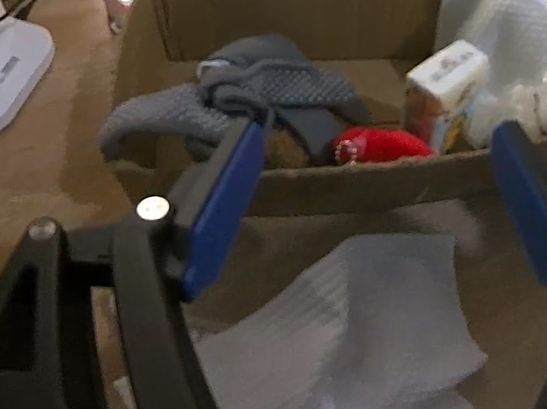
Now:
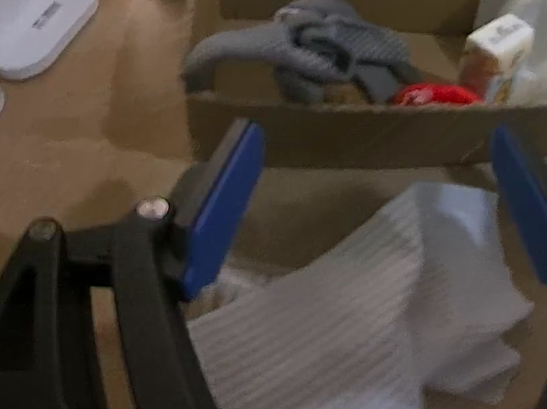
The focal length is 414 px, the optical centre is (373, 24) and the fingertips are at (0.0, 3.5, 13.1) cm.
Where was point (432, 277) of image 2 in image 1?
[368, 335]
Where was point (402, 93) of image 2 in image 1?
[336, 142]
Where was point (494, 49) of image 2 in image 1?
[435, 88]
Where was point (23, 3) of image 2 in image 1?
out of view
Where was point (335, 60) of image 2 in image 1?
[253, 118]
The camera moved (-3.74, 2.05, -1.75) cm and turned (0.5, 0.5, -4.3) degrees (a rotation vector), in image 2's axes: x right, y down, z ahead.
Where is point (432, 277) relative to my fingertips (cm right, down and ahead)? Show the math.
Same point in image 1: (368, 335)
Lens distortion: too large to triangulate
Depth by eye: about 13.4 cm
Right of the camera: about 2.3 cm
Down from the camera: about 9.6 cm
From the fingertips = (right, down, depth) - fingertips = (2.3, 9.6, 13.4) - (0.0, 3.5, 13.1) = (2.3, 6.1, 0.3) cm
Between the fingers? no
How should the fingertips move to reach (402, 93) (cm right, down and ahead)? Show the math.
Same point in image 1: (336, 142)
Lens distortion: small
Corrected for the turn = (336, 142) rotated by (-0.5, -0.5, 4.3) degrees = (323, 143)
Shift in x = 323 - 402 = -79 px
Pixels from centre = 323 - 373 = -50 px
Depth = (focal length * move right - pixels from centre * move ahead) / shift = (414 * (-3.74) - (-50) * (-1.75)) / (-79) = (-1548.36 - 87.5) / (-79) = -1635.86 / (-79) = 20.7 cm
Right of the camera = (x - centre x) * depth / focal length = (402 - 373) * 20.7 / 414 = 1.4 cm
Down from the camera = (y - centre y) * depth / focal length = (93 - 24) * 20.7 / 414 = 3.4 cm
From the fingertips = (right, down, depth) - fingertips = (1.4, 3.4, 20.7) - (0.0, 3.5, 13.1) = (1.4, -0.1, 7.6) cm
Between the fingers? no
